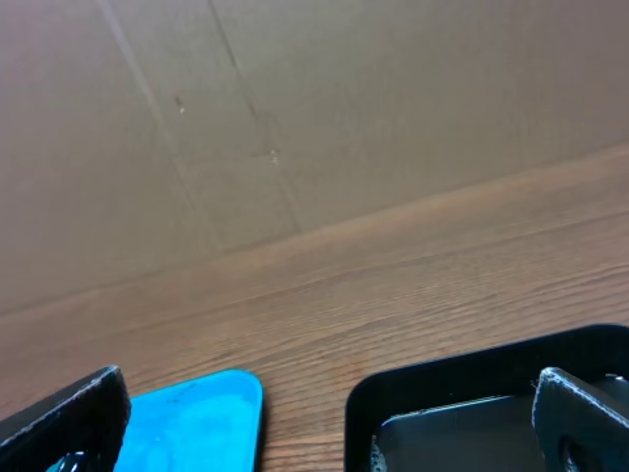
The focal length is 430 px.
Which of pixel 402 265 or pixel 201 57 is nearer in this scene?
pixel 402 265

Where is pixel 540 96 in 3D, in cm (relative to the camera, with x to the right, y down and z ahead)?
(29.4, -18.2, 53.9)

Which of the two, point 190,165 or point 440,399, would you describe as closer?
point 440,399

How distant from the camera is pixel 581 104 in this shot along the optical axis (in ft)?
1.76

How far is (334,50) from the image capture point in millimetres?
552

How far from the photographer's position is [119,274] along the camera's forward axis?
755mm

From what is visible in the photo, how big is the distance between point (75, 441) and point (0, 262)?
878 millimetres

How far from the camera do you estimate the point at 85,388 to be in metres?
0.08

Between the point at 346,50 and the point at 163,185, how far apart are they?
0.34 metres

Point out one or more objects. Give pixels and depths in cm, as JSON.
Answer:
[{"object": "black tray", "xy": [489, 407], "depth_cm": 27.6}]

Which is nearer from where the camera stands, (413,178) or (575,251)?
(575,251)

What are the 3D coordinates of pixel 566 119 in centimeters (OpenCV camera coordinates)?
(33.4, -15.3, 54.7)

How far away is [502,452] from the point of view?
248 millimetres

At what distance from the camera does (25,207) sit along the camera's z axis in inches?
28.51

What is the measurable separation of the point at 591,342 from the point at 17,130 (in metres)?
0.79

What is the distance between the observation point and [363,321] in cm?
41.5

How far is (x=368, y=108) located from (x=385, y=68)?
55 mm

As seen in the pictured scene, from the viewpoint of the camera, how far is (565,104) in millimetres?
538
